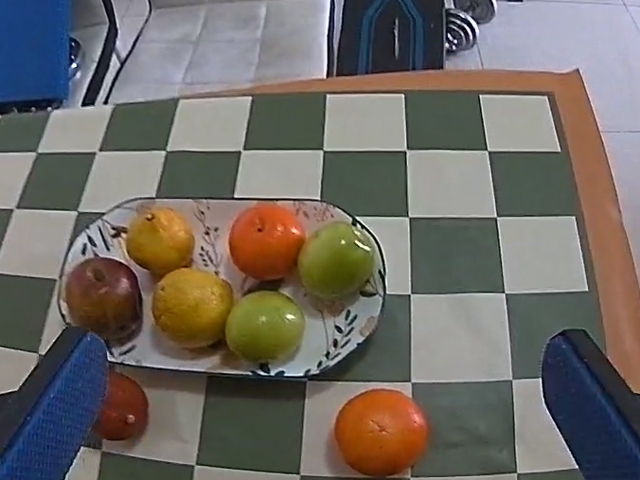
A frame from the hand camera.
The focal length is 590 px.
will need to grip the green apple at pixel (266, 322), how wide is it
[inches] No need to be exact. 2
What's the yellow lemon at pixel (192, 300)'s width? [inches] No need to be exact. 2
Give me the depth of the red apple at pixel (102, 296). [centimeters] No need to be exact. 42
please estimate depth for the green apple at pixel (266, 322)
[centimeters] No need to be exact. 41
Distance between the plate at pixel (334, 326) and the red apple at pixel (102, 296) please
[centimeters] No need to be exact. 18
